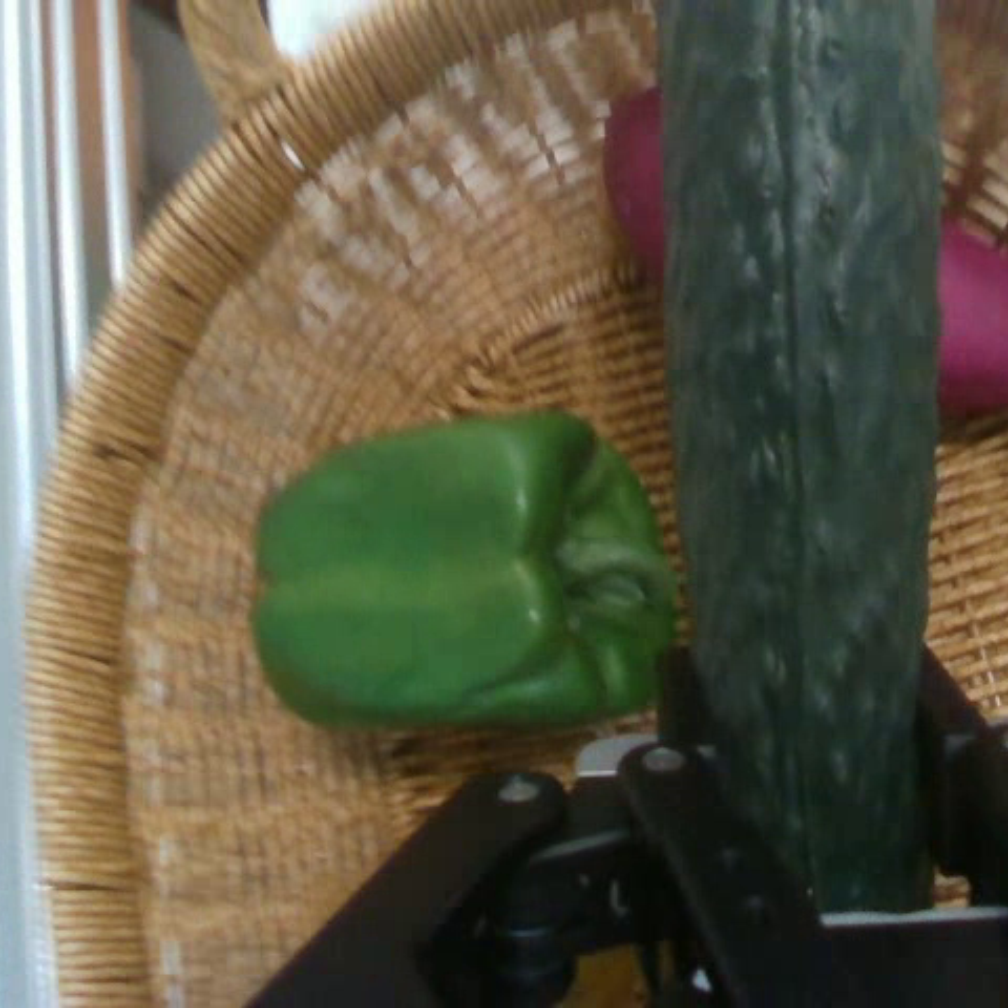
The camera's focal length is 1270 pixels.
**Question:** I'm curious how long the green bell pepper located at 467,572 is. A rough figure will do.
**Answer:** 86 millimeters

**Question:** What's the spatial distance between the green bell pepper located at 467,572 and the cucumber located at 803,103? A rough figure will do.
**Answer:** 130 millimeters

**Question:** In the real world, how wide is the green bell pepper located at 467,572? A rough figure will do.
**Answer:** 59 millimeters

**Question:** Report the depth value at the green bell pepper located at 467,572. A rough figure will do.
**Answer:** 242 millimeters

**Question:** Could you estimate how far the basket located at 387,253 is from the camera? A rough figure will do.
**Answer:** 313 millimeters

